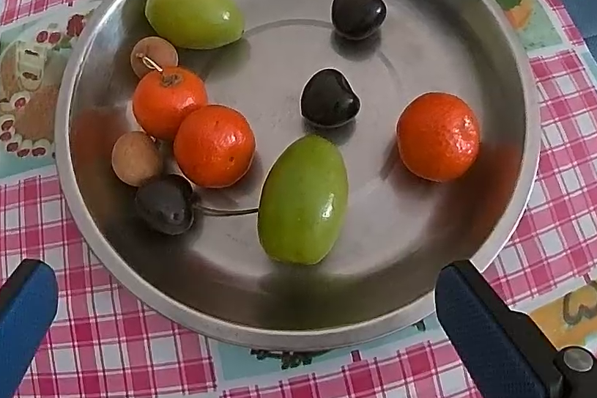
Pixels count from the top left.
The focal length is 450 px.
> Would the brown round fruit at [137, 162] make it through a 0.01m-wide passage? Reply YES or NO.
NO.
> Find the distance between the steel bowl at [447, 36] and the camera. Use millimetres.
232mm.
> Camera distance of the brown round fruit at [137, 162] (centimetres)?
21.0cm.
